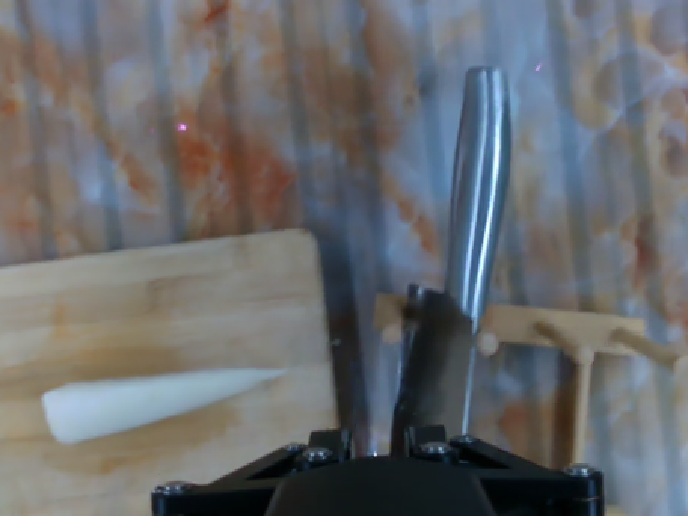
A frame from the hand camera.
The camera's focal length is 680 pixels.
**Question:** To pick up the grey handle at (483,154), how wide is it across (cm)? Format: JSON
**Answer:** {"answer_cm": 2.6}

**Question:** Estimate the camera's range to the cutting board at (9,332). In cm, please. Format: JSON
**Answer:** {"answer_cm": 40.3}

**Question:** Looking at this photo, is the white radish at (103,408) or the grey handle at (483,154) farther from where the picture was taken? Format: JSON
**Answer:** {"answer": "white radish"}

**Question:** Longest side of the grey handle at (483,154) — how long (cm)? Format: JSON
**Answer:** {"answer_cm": 11.9}

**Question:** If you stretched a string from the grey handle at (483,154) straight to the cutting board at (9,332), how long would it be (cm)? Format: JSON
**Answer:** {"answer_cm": 29.4}

